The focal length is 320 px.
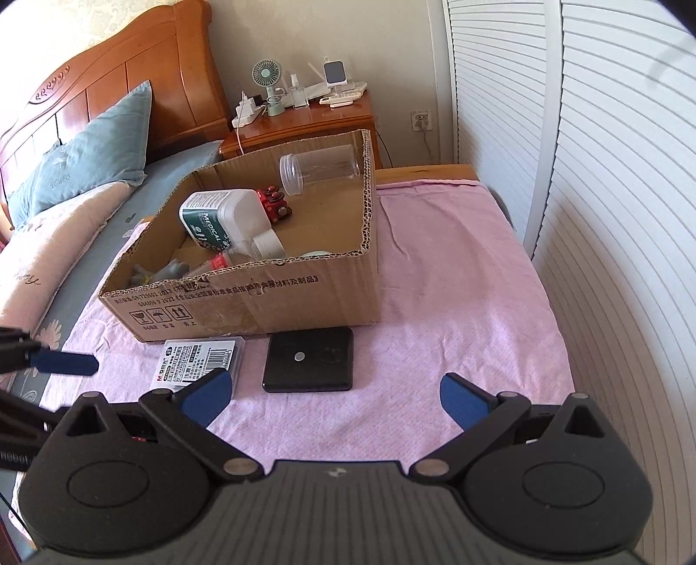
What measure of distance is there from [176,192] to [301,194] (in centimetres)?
16.6

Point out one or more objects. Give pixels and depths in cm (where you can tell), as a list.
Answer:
- clear empty jar (320, 170)
- blue pillow (87, 161): 80.8 cm
- small green fan (268, 76): 89.0 cm
- small red toy (274, 204): 34.2 cm
- wooden nightstand (305, 126): 82.8 cm

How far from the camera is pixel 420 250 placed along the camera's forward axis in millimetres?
303

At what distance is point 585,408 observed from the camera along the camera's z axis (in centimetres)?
6.7

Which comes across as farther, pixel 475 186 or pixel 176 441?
pixel 475 186

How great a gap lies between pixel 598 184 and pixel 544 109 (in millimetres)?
179

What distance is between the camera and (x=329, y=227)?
0.33 m

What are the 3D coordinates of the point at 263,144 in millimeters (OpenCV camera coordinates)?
(-213, -451, 862)

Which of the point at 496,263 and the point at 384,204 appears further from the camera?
the point at 384,204

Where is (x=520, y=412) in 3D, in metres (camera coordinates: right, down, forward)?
(0.050, 0.031, 0.074)

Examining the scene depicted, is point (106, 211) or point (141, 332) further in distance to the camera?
point (106, 211)

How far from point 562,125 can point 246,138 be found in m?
0.82

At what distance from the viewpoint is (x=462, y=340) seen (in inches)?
9.00

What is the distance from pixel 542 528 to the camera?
3.4 cm

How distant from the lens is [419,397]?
0.683 ft

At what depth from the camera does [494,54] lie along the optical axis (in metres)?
0.57

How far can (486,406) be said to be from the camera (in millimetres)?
91
